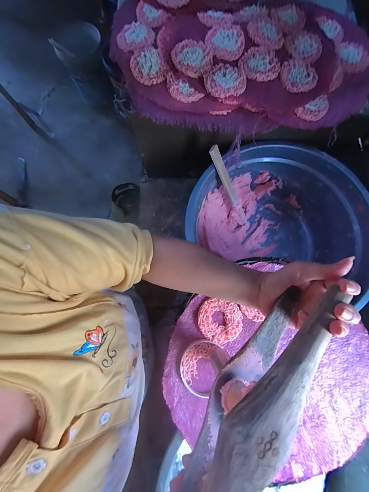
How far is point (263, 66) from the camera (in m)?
0.367
